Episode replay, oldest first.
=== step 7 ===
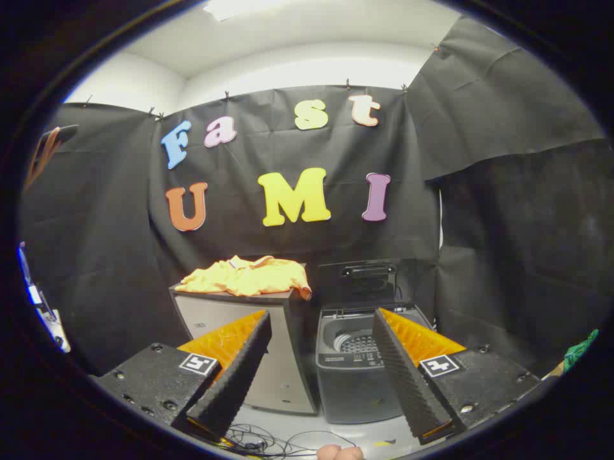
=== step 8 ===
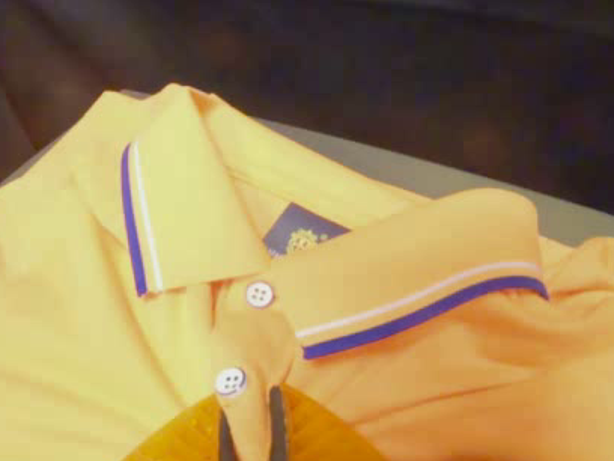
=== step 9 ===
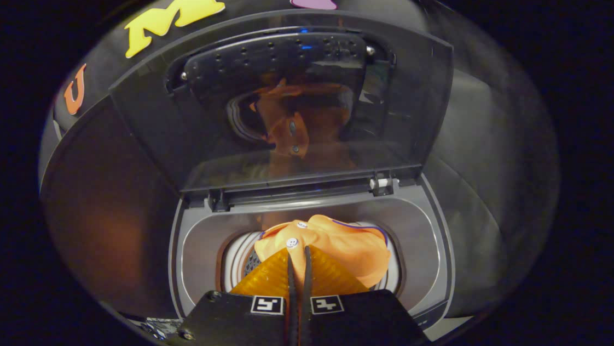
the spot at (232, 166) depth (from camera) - 0.20 m
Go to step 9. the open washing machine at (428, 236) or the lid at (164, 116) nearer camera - the lid
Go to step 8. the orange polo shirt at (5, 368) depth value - 0.15 m
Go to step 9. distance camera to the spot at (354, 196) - 0.22 m
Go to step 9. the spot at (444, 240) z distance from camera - 0.15 m
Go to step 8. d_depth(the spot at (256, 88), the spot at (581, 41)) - 0.25 m
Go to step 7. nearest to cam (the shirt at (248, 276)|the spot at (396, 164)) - the shirt at (248, 276)
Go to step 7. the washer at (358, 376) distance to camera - 0.44 m
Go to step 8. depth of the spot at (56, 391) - 0.14 m
